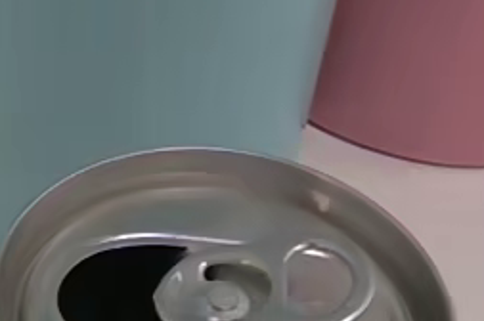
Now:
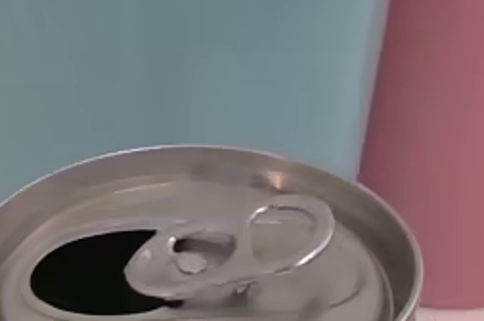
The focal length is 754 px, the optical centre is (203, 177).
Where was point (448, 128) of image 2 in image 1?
out of view
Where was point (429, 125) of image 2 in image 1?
out of view
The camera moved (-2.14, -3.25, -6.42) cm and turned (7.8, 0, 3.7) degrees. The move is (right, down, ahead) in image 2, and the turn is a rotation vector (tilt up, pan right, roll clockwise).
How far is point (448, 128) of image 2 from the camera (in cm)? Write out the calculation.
Same point in image 1: out of view, so can't triangulate
Depth by eye ≈ 31.9 cm
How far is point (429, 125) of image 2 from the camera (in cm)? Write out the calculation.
Same point in image 1: out of view, so can't triangulate
Depth by eye ≈ 32.1 cm
